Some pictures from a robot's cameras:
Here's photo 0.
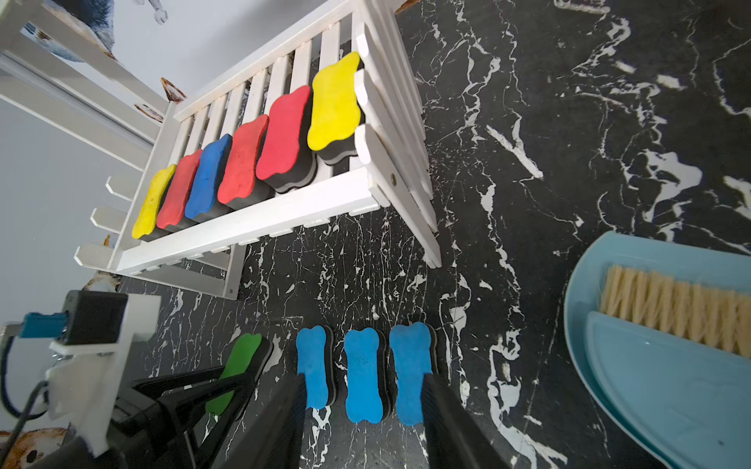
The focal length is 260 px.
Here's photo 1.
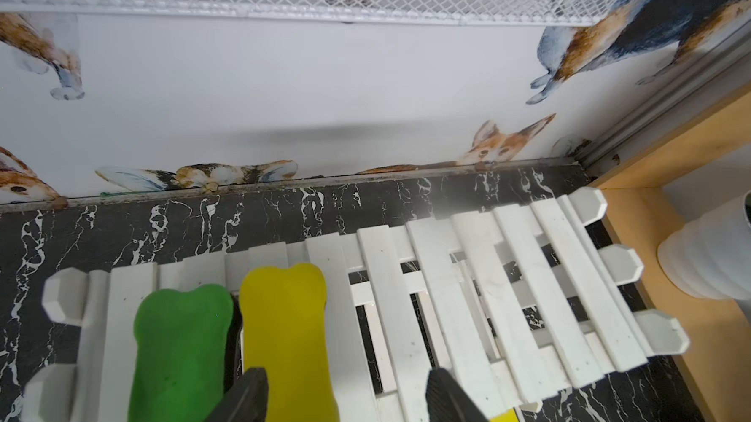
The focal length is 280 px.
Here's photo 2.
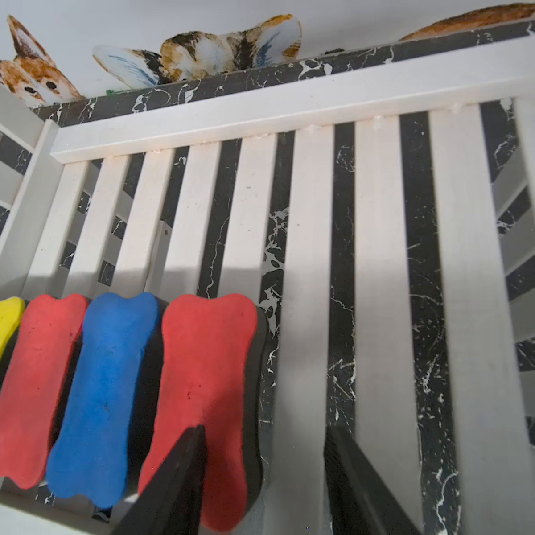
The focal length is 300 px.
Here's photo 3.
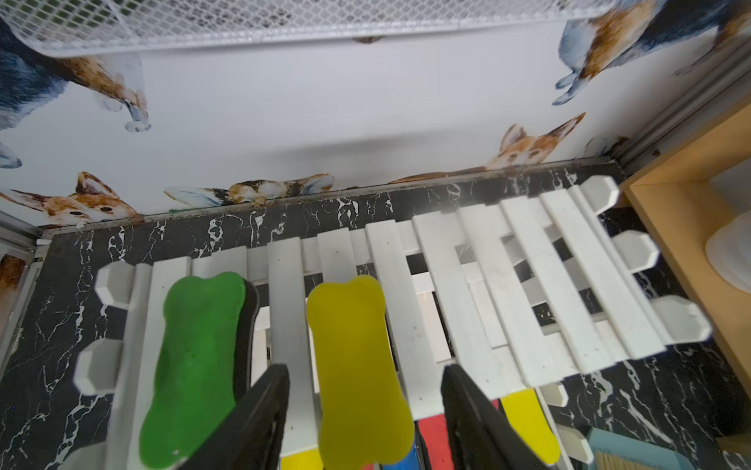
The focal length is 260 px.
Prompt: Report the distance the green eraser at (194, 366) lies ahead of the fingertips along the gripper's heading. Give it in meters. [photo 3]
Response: Roughly 0.012 meters.

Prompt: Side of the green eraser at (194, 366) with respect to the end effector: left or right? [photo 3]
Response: From what I can see, left.

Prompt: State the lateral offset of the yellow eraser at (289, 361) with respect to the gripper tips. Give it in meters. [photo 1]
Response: My estimate is 0.024 meters to the left.

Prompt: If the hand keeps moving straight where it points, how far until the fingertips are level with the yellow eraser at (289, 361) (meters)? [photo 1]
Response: Looks like 0.016 meters.

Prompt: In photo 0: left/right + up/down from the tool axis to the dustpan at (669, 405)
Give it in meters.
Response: The move is 0.176 meters to the right and 0.060 meters down.

